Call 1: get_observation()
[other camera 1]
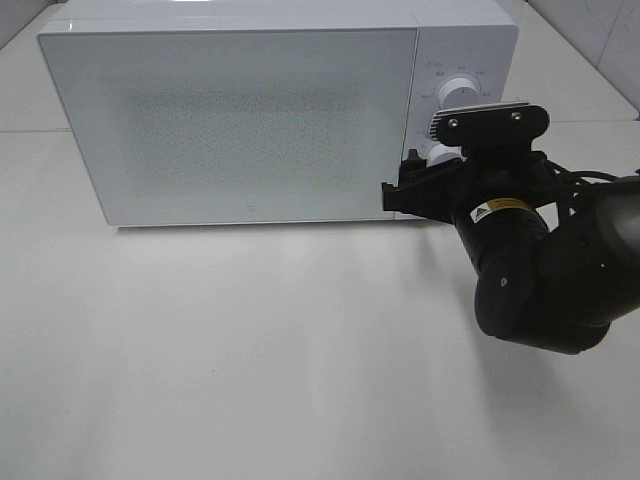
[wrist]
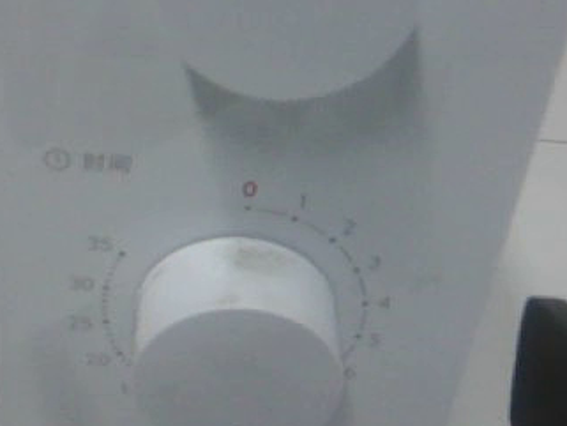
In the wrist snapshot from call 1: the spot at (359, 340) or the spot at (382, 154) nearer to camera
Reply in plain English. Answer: Closer: the spot at (382, 154)
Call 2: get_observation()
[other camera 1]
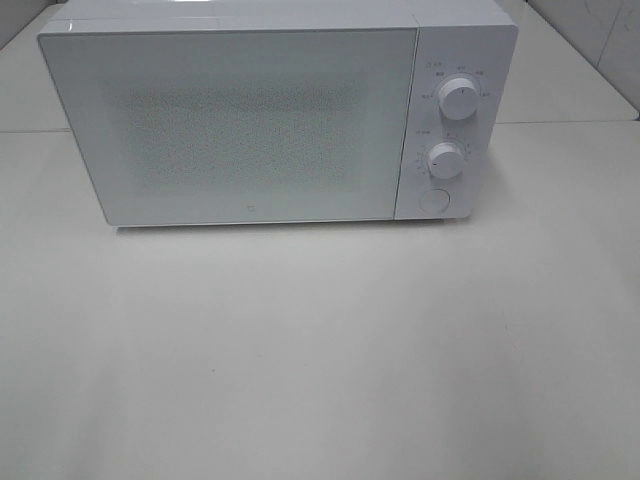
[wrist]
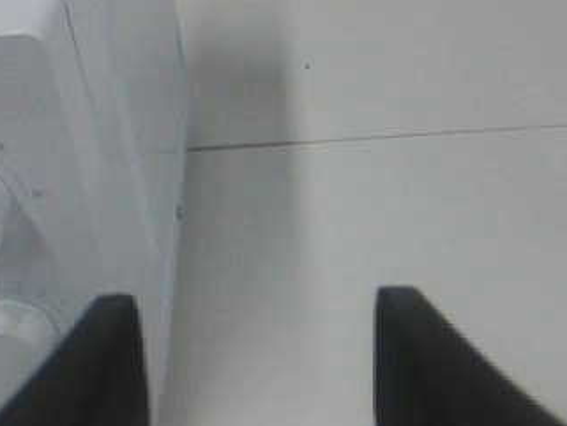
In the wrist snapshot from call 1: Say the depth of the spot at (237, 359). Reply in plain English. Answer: The spot at (237, 359) sits about 149 mm away.
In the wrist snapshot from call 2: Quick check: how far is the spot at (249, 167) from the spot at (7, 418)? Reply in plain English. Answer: Close to 508 mm.
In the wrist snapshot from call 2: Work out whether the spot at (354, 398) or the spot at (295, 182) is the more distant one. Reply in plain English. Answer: the spot at (295, 182)
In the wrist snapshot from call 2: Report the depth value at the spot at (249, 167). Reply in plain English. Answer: It's about 593 mm away.
